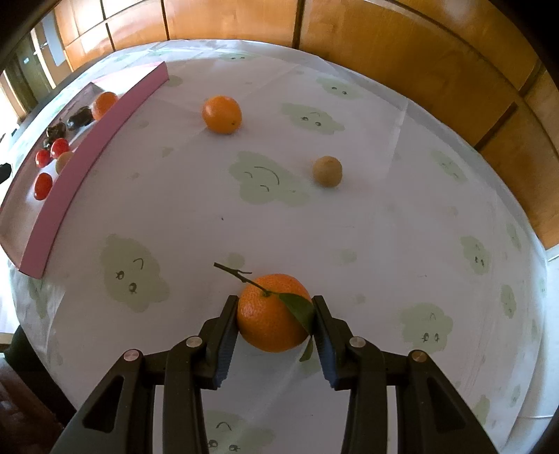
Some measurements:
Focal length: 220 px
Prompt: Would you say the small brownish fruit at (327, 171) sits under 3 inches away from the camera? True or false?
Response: False.

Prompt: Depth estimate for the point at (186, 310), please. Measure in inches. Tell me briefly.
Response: The range from the camera to the point at (186, 310) is 4.8 inches.

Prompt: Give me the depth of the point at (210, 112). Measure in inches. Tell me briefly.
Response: The distance from the camera to the point at (210, 112) is 5.9 inches.

